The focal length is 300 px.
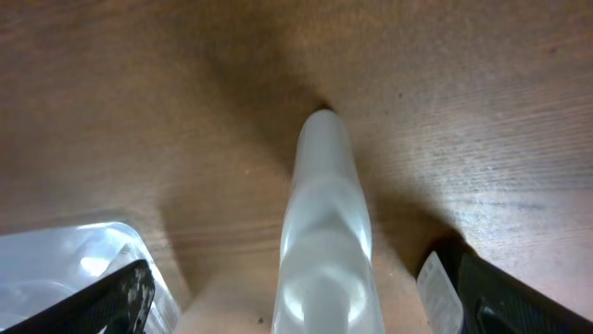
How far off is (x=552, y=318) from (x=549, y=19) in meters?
0.159

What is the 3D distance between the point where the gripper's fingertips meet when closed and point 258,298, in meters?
0.176

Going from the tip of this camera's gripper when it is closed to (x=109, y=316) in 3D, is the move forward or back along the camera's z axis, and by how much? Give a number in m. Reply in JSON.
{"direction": "back", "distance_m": 0.018}

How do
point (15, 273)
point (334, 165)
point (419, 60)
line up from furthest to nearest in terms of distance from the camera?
point (15, 273) → point (419, 60) → point (334, 165)

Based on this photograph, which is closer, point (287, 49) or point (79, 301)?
point (79, 301)

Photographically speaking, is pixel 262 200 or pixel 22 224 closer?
pixel 262 200

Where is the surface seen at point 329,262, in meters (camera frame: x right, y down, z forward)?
(0.010, 0.027, 0.086)

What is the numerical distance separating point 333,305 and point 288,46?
5.31 inches

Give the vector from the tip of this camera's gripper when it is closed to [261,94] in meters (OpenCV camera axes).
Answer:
(-0.019, -0.077, 0.084)

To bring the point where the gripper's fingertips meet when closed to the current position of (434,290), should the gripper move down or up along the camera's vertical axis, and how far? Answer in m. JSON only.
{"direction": "down", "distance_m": 0.045}

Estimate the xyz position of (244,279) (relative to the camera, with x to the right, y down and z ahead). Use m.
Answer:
(-0.040, 0.092, 0.243)

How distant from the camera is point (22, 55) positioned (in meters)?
0.181

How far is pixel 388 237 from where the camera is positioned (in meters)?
0.215

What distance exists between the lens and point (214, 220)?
0.220m

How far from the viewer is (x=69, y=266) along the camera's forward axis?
0.253 m

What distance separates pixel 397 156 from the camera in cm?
18.8

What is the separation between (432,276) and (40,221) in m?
0.296

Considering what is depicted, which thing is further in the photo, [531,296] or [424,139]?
[424,139]

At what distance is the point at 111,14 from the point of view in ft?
0.548

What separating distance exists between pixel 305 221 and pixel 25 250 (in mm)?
280

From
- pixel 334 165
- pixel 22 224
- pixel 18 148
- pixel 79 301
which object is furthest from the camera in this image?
pixel 22 224

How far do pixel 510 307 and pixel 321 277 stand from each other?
0.048 m

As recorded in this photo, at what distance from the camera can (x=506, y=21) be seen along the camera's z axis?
0.153 meters

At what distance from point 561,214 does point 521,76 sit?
102 mm

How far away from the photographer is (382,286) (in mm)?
234

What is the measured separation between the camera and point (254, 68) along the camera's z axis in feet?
0.568

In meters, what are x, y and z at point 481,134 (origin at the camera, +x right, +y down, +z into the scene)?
(0.112, -0.019, 0.178)
